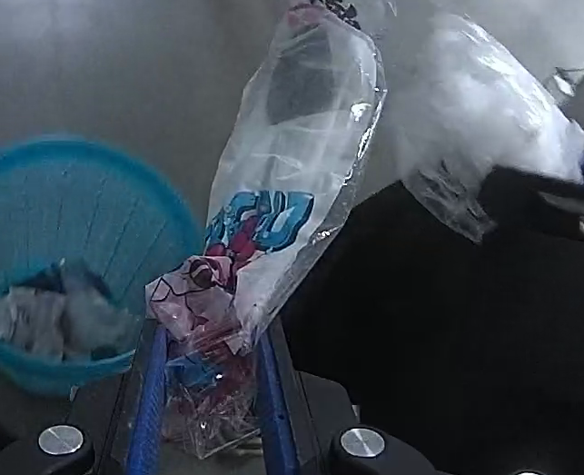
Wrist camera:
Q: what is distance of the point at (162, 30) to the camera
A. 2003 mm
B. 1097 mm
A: B
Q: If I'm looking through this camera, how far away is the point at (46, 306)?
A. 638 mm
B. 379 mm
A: A
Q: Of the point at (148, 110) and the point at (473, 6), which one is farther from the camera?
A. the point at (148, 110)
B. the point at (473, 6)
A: B
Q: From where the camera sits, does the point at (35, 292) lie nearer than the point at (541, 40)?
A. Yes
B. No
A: A
